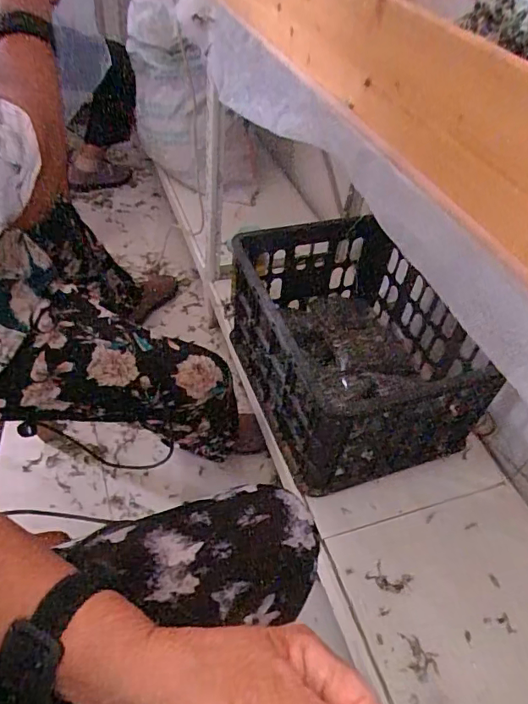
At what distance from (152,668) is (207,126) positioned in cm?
123.7

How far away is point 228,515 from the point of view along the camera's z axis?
1.564 feet

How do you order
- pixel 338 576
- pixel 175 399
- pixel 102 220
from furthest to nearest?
pixel 102 220 → pixel 338 576 → pixel 175 399

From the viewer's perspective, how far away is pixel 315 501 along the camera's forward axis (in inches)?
33.35

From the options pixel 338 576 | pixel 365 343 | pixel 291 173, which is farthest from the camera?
pixel 291 173

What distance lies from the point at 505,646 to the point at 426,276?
2.114ft

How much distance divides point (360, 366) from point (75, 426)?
23.15 inches

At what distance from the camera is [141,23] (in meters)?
1.117

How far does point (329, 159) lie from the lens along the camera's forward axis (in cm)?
125.8

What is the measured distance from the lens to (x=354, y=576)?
2.500 feet

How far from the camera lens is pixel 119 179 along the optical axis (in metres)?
1.704

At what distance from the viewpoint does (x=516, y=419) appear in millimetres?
963

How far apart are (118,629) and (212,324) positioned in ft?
3.665

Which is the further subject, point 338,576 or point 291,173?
point 291,173

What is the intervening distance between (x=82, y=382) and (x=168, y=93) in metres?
0.943

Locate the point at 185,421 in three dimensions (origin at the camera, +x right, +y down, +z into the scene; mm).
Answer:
(-107, 95, 678)

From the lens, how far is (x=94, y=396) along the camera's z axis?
0.609m

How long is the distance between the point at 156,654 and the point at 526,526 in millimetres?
807

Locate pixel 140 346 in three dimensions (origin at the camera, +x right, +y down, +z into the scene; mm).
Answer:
(-158, -7, 638)

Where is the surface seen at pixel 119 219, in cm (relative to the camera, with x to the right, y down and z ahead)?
(-46.4, -42.6, 160.0)

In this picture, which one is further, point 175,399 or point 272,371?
point 272,371

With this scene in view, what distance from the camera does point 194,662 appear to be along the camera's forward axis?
0.229 metres

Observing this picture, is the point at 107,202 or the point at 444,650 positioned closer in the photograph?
the point at 444,650
